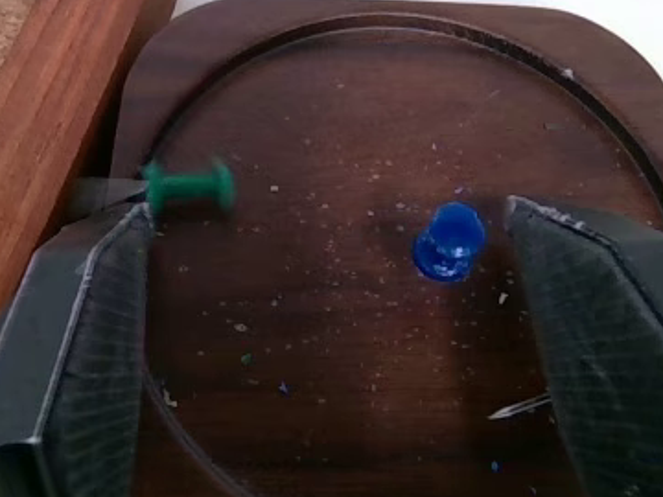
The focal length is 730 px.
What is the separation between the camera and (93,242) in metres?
0.087

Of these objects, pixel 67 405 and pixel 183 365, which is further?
pixel 183 365

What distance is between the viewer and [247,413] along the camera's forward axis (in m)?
0.100

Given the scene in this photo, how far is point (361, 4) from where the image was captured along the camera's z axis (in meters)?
0.129

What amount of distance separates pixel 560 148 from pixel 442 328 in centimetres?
3.9

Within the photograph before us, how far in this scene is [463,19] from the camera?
13.0 centimetres

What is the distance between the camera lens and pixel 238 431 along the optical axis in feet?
0.324

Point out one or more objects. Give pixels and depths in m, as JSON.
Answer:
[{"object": "dark brown tray", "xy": [350, 376], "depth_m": 0.105}, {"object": "green pushpin", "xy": [190, 186], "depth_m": 0.110}, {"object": "blue pushpin", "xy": [450, 242], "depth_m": 0.108}]

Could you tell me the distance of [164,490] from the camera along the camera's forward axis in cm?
9.2

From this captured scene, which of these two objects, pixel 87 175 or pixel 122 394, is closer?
pixel 122 394

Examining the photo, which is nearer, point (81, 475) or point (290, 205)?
point (81, 475)

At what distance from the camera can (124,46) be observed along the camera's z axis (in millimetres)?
118

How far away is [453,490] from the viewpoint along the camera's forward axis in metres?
0.099

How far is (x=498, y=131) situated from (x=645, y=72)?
0.099 feet

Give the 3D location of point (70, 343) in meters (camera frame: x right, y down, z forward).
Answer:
(-0.024, 0.009, 0.066)

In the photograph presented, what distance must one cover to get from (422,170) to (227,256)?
0.115 ft

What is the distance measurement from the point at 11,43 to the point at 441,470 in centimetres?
9.6

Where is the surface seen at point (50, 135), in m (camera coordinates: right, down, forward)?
(-0.044, -0.018, 0.109)
